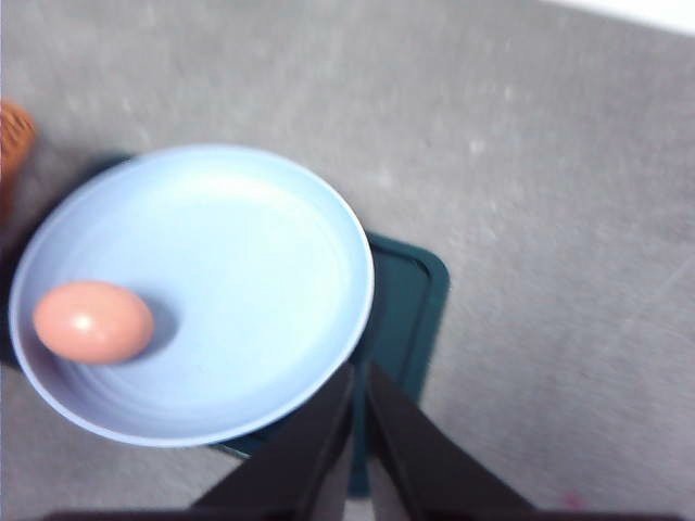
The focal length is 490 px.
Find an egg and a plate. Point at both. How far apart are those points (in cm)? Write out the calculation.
Egg: at (90, 320), depth ~ 24.4 cm
Plate: at (244, 254), depth ~ 31.8 cm
Offset across the image ~ 6.8 cm
Depth offset = 31.8 - 24.4 = 7.4 cm
Total distance = sqrt(offset across the image**2 + depth offset**2) = sqrt(6.8**2 + 7.4**2) = 10.0 cm
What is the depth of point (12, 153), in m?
0.28
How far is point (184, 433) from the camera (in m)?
0.24
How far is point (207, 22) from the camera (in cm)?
48.4
